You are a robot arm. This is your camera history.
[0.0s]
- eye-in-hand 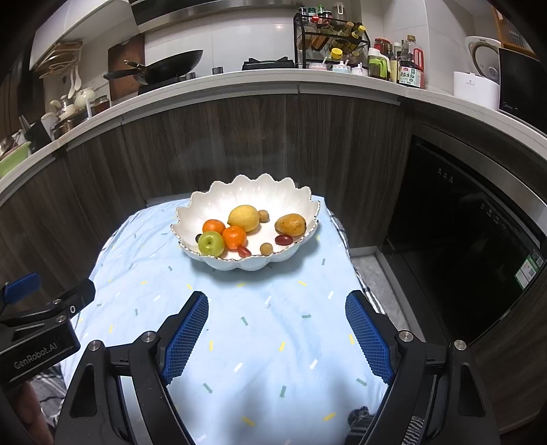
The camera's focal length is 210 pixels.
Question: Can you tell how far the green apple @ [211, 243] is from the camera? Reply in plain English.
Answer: Estimated at 350 millimetres.

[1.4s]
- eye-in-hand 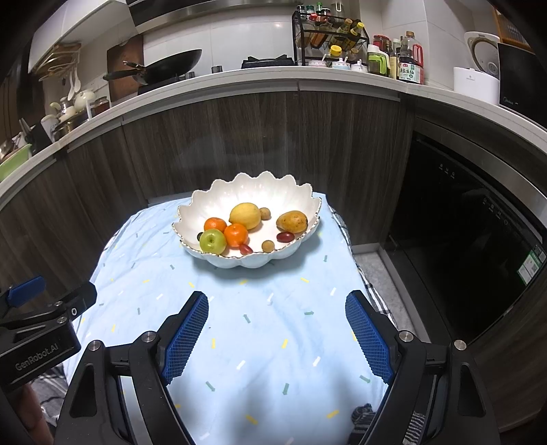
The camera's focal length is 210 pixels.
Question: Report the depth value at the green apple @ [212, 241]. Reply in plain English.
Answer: 351 millimetres.

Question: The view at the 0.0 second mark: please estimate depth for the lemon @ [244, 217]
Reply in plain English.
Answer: 397 millimetres or so.

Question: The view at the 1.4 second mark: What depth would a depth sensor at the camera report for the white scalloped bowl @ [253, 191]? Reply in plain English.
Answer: 497 millimetres.

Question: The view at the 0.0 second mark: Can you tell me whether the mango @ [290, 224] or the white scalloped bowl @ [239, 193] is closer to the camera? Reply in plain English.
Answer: Closer: the mango

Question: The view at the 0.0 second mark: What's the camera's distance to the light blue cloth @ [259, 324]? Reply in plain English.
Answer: The depth is 278 millimetres.

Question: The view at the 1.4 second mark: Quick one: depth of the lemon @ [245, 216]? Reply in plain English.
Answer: The lemon @ [245, 216] sits about 396 millimetres away.

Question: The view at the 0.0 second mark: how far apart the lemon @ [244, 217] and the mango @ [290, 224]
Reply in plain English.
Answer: I get 91 millimetres.

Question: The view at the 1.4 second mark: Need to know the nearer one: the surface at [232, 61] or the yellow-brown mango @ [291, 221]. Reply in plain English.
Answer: Going with the yellow-brown mango @ [291, 221].

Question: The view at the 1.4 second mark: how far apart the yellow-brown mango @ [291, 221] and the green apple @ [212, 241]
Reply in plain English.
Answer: It's about 142 millimetres.

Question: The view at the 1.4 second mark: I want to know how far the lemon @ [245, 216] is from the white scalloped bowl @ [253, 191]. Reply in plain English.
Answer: Roughly 122 millimetres.

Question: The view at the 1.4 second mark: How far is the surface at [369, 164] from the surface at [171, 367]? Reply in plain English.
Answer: Approximately 781 millimetres.

